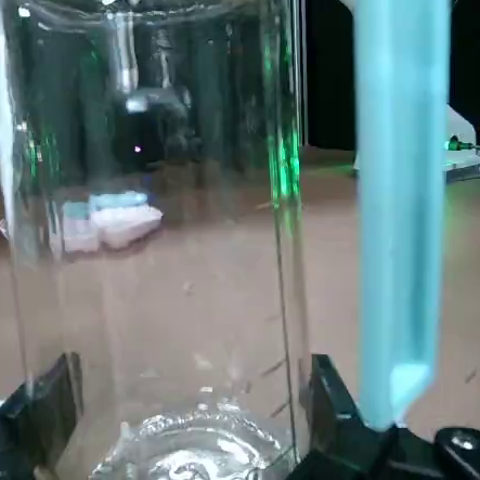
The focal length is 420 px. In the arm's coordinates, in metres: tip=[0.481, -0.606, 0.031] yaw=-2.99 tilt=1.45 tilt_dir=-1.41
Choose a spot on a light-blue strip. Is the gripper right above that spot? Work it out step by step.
Light-blue strip: pixel (398, 176)
Where the gripper would land: (201, 437)
Offset right in the picture ≈ 0.054 m
Offset up in the picture ≈ -0.050 m (measured in the arm's xy plane; from this camera angle, the point appears above the landing spot)
Picture right, in the arm's axes = (cos(yaw), sin(yaw)) = (cos(-2.99), sin(-2.99)) = (-0.989, -0.151)
Picture up, in the arm's axes = (-sin(yaw), cos(yaw)) = (0.151, -0.989)
Move = offset right * picture right + offset up * picture up = 0.054 * (-0.989, -0.151) + (-0.050) * (0.151, -0.989) = (-0.061, 0.041) m
Target = tip + move = (0.481, -0.606) + (-0.061, 0.041) = (0.420, -0.565) m
Length of the move = sqrt((-0.061)^2 + 0.041^2) = 0.073 m
Lined up (within 0.02 m)? 0.073 >= 0.02, so no
